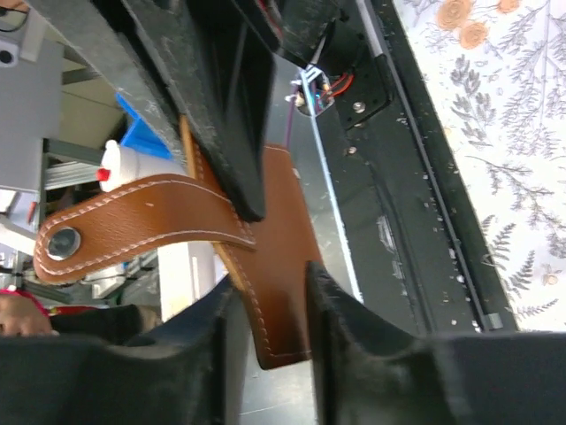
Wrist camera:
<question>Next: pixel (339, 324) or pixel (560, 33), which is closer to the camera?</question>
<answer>Pixel (339, 324) is closer.</answer>
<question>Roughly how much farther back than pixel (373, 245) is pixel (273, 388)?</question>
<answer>Looks like 8.9 cm.</answer>
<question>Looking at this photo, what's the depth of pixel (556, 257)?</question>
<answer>32.4 cm.</answer>
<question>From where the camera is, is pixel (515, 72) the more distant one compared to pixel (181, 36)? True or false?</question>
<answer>True</answer>
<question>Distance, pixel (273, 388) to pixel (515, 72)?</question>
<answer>About 48.4 cm apart.</answer>
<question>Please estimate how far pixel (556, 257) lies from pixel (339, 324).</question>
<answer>About 32.8 cm.</answer>
